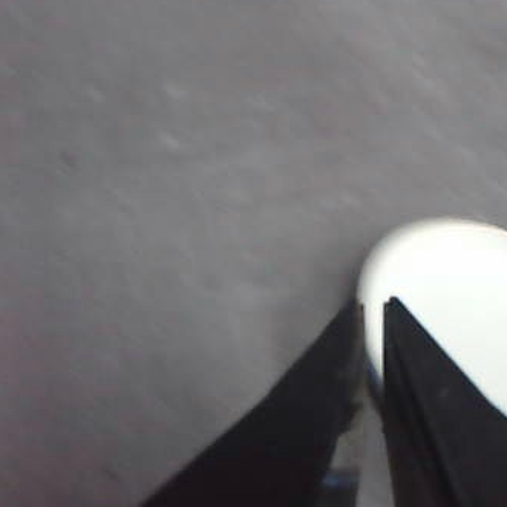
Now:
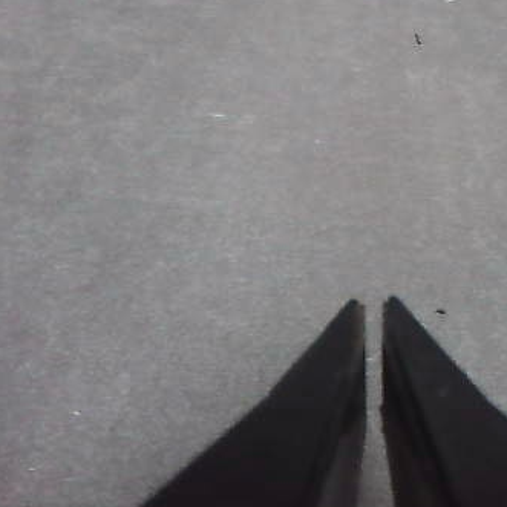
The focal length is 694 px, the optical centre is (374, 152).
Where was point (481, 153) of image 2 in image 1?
[133, 284]
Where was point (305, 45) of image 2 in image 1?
out of view
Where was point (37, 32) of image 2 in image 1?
out of view
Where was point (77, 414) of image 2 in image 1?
out of view
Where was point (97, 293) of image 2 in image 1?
out of view
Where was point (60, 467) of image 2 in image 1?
out of view
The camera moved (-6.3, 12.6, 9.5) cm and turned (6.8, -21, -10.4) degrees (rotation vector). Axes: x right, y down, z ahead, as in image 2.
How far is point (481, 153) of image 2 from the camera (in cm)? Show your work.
Same point in image 1: (133, 284)
Lens distortion: small
Corrected for the turn = (133, 284) rotated by (-6.8, 21, 10.4) degrees = (366, 339)
Disparity in y = 339 - 153 = 186 px
Pixels from centre = 339 - 152 = 187 px
Depth = (focal length * move down - pixels from centre * move ahead) / disparity = (694 * 12.6 - 187 * 9.5) / 186 = (8744.4 - 1776.5) / 186 = 6967.9 / 186 = 37.5 cm
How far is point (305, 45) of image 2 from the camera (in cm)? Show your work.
Same point in image 1: out of view, so can't triangulate
Depth by eye: about 44.9 cm
